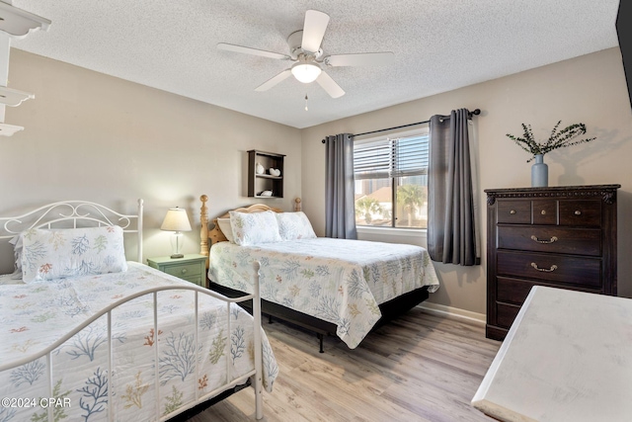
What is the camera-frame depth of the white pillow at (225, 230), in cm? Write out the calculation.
Opposite edges: (225, 217), (230, 242)
True size across the view ≈ 30.0 cm
Size in pixels = √((230 − 225)² + (242 − 217)²) = 25 px
Focal length ≈ 300 px
Distance = focal length × true size ÷ size in pixels = 300 × 30.0 ÷ 25 = 360.0 cm
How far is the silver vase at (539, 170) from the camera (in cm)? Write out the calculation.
Opposite edges: (539, 154), (539, 187)
True size across the view ≈ 27.9 cm
Size in pixels = 187 − 154 = 33 px
Distance = focal length × true size ÷ size in pixels = 300 × 27.9 ÷ 33 = 253.6 cm
